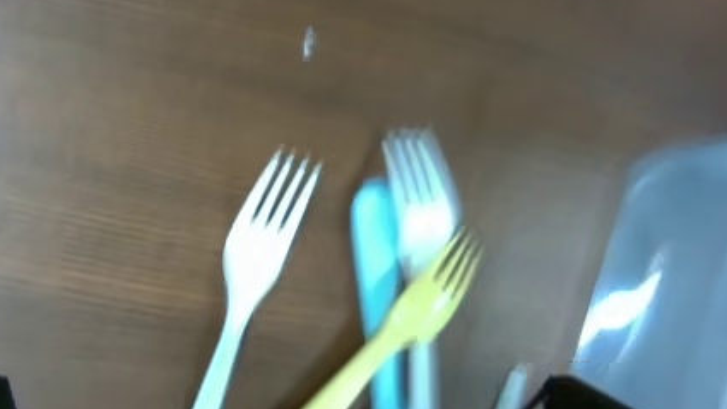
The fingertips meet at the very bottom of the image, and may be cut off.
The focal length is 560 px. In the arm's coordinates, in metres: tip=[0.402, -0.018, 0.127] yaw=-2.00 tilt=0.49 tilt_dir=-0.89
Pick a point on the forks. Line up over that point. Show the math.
Forks: at (245, 267)
Where the gripper would land: (199, 278)
Offset right in the picture ≈ 0.019 m
Offset up in the picture ≈ 0.005 m
Picture right, in the arm's axes = (cos(yaw), sin(yaw)) = (cos(-2.00), sin(-2.00)) = (-0.416, -0.909)
Picture up, in the arm's axes = (-sin(yaw), cos(yaw)) = (0.909, -0.416)
Move = offset right · picture right + offset up · picture up = 0.019 · (-0.416, -0.909) + 0.005 · (0.909, -0.416) = (-0.003, -0.019) m
New position = tip + move = (0.402, -0.018) + (-0.003, -0.019) = (0.399, -0.037) m
Distance to move = √((-0.003)² + (-0.019)²) = 0.019 m
Lined up already (within 0.02 m)? 0.019 < 0.02, so yes
